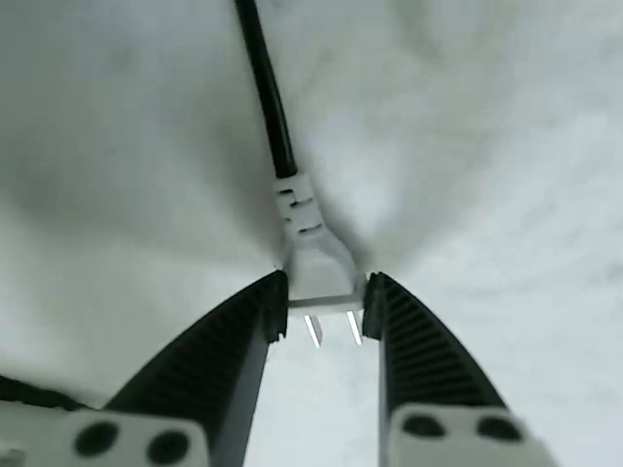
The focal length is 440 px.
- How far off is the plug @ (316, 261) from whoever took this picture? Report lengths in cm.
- 11.9 cm from the camera.
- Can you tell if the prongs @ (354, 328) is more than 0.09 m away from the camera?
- yes
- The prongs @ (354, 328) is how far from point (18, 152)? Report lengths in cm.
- It comes to 10.6 cm.
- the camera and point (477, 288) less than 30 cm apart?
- yes
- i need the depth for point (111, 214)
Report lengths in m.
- The camera is 0.123 m from point (111, 214).
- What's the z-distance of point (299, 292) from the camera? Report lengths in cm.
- Depth: 12.5 cm.
